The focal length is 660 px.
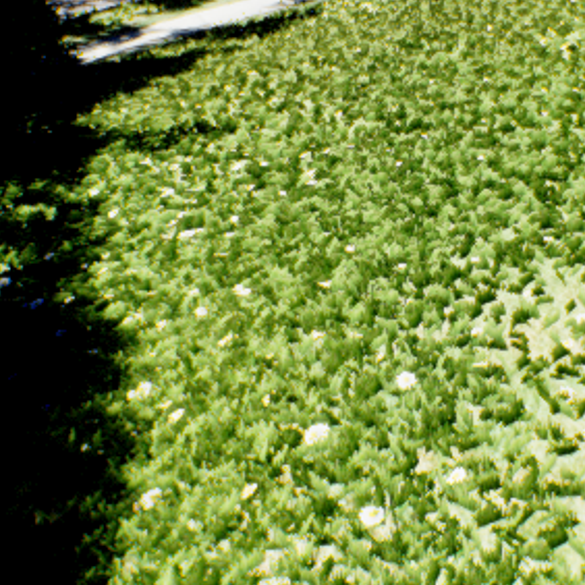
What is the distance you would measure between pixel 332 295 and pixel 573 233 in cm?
130

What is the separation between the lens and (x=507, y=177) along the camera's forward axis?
388 centimetres

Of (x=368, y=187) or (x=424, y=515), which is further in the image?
(x=368, y=187)

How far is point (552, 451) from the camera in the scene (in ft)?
7.64

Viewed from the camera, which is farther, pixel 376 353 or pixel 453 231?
pixel 453 231

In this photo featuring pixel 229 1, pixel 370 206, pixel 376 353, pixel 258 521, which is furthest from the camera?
pixel 229 1

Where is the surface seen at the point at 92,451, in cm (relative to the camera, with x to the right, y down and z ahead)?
(-79, 62, 304)

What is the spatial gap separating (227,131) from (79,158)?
1.45 m

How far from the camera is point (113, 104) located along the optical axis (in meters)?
8.01

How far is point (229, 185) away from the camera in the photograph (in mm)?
4947

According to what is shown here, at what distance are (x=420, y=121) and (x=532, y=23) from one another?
2743 mm

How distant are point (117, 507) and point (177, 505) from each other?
237 millimetres

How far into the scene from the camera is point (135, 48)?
34.6 ft

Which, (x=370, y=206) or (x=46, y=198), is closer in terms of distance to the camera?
(x=370, y=206)

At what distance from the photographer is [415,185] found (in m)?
4.08

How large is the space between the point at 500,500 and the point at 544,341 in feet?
2.62

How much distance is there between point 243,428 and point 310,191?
6.53 feet

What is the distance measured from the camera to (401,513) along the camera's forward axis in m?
2.38

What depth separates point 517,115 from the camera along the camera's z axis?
4.58 m

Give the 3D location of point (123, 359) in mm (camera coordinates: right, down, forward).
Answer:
(-769, 292, 3421)

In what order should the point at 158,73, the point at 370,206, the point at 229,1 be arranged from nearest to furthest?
1. the point at 370,206
2. the point at 158,73
3. the point at 229,1

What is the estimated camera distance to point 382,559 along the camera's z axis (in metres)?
2.25

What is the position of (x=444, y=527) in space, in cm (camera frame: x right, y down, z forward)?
(51, 76, 224)
